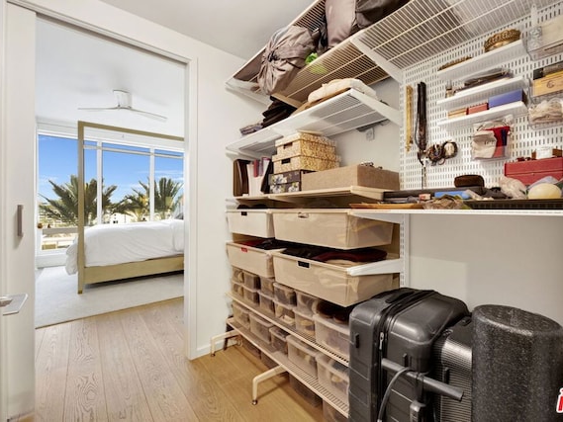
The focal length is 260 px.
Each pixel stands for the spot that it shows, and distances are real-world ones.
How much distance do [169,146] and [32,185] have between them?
4731 millimetres

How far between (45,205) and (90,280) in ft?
8.44

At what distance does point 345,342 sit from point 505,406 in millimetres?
729

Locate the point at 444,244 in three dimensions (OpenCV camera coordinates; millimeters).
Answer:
(788, 162, 1223)

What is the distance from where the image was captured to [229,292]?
2.15 m

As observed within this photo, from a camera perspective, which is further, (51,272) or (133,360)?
(51,272)

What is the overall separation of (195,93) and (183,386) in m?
2.07

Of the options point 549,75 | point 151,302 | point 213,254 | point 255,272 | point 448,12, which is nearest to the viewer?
point 549,75

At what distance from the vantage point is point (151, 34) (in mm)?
1859

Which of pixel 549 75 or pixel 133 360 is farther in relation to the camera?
pixel 133 360

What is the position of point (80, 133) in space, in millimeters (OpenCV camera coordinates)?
(-2802, -1078, 3690)

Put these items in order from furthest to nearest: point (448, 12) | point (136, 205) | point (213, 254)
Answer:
1. point (136, 205)
2. point (213, 254)
3. point (448, 12)

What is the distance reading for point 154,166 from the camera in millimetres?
5839

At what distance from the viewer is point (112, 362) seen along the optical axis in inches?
77.6

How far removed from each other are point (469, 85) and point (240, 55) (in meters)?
1.84

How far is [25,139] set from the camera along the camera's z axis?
1.50 meters

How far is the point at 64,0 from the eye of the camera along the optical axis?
5.18 feet

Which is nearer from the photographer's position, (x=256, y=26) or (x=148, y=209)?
(x=256, y=26)

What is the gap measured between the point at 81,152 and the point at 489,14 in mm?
4537

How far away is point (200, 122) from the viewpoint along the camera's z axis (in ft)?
6.69

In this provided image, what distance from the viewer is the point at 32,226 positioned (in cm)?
153

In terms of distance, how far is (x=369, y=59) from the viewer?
1.35 m

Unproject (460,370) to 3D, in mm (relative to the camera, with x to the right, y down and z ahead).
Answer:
(551, 489, 778)
